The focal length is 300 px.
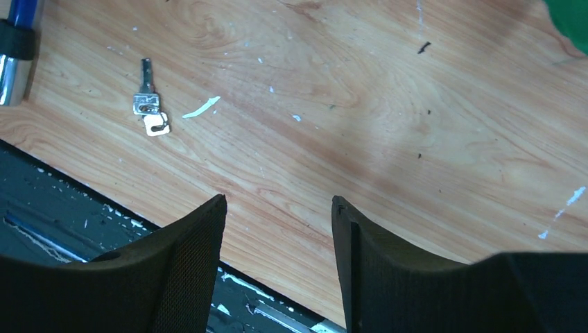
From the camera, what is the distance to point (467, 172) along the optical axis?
0.202 m

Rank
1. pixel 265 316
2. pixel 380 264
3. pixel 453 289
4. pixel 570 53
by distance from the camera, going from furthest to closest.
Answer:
pixel 265 316, pixel 570 53, pixel 380 264, pixel 453 289

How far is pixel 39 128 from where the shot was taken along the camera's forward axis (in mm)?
248

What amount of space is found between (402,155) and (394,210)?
1.63 inches

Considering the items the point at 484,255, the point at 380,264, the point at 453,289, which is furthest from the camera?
the point at 484,255

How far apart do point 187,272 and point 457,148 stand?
184mm

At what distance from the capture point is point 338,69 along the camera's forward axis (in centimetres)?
19.8

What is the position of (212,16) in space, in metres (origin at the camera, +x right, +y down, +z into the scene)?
(-0.054, -0.101, 0.203)

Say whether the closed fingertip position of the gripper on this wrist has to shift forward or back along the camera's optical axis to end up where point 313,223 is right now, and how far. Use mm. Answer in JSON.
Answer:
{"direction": "forward", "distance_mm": 80}

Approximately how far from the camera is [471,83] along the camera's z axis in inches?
7.39

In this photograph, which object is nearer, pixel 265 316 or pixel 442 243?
pixel 442 243

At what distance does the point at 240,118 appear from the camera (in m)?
0.218

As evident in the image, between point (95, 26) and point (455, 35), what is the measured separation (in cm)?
24.9

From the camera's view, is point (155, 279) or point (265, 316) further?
point (265, 316)

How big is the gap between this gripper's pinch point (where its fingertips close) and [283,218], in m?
0.086

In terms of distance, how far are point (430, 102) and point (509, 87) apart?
47 mm

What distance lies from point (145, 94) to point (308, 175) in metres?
0.135

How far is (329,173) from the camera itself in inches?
8.55

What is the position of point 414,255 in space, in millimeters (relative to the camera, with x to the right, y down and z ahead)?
(32, 24, 77)

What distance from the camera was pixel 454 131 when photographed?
7.73 inches

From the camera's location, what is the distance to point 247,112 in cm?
21.6

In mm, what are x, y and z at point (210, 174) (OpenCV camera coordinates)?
(-63, 8, 233)

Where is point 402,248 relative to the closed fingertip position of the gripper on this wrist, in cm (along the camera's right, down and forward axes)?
(3.7, 0.4, -6.5)

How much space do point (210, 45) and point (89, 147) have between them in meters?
0.136

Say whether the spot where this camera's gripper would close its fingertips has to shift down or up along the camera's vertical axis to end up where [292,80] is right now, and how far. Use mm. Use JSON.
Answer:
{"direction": "up", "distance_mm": 78}

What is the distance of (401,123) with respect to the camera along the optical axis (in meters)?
0.201

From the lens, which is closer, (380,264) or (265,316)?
(380,264)
